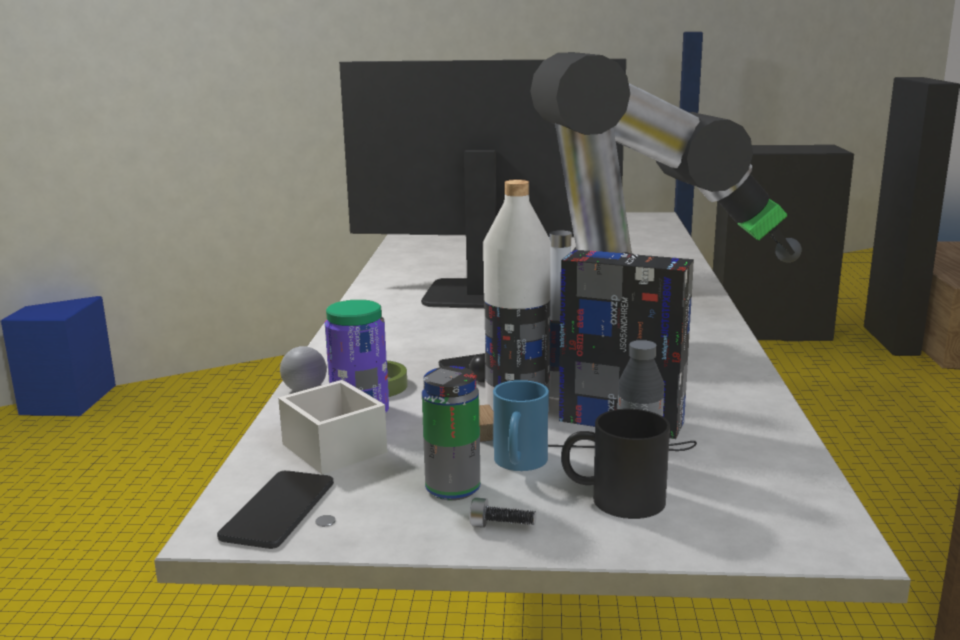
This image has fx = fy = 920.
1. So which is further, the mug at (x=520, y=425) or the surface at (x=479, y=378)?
the surface at (x=479, y=378)
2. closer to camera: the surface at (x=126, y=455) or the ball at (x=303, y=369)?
the ball at (x=303, y=369)
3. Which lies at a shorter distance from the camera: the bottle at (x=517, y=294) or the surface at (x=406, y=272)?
the bottle at (x=517, y=294)
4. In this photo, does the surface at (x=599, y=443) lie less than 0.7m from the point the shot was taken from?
no
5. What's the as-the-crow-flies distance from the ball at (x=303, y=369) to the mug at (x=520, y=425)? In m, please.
0.37m
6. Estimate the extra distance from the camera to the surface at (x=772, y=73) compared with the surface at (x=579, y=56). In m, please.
3.45m
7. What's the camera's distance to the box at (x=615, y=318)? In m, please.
1.15m
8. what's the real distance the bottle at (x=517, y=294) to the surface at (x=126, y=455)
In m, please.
2.24m
